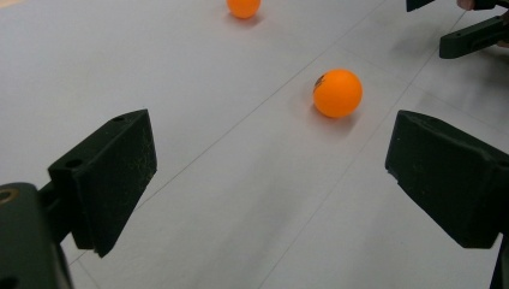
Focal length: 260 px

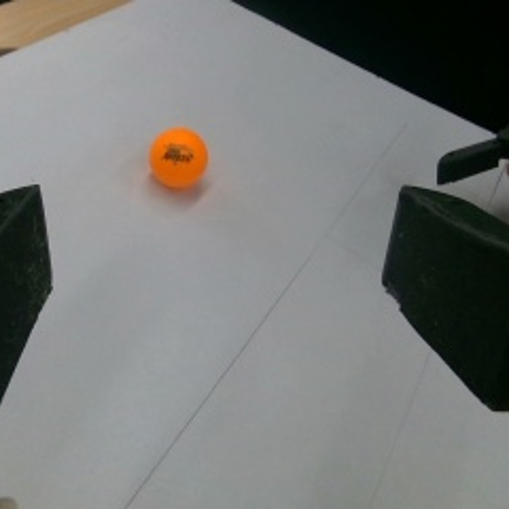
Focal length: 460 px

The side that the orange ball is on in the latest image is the left.
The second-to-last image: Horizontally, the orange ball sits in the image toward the right.
